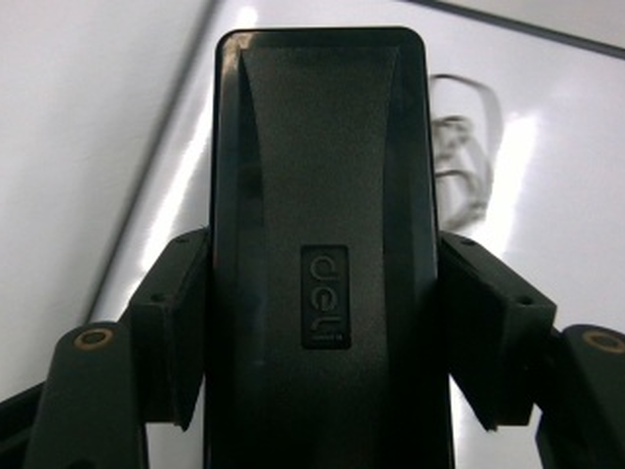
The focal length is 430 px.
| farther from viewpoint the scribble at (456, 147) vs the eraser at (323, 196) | scribble |
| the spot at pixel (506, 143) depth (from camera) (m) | 0.130 |
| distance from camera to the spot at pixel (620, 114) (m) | 0.132 |
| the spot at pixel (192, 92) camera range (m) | 0.132 |
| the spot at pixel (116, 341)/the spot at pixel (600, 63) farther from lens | spot at pixel (600, 63) |
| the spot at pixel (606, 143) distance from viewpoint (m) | 0.131 |
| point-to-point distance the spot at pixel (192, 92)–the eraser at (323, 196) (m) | 0.072 |
